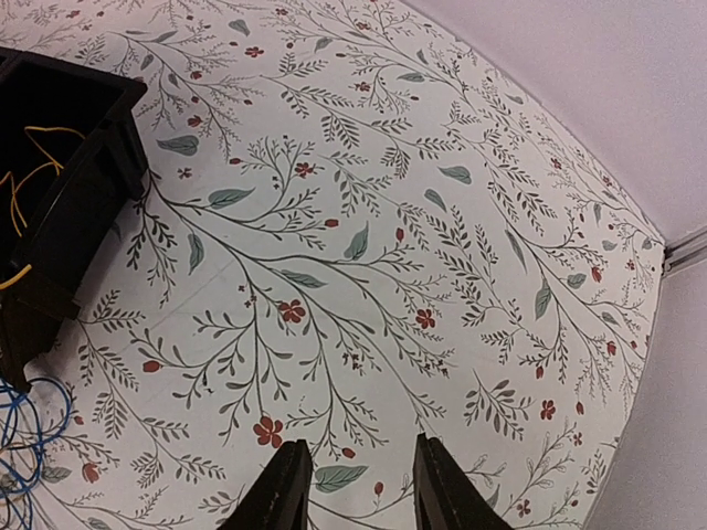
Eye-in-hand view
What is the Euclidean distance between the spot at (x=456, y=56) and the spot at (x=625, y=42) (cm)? Roughly 20.4 centimeters.
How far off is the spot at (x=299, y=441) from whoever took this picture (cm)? The camera is 20.1 centimeters from the spot at (x=299, y=441).
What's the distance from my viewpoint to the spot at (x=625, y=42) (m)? The camera is 0.295 meters from the spot at (x=625, y=42).
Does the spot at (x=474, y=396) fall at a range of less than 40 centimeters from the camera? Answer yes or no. Yes.
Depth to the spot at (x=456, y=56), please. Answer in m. Close to 0.382 meters.
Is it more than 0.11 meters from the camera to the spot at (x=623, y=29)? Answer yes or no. Yes.
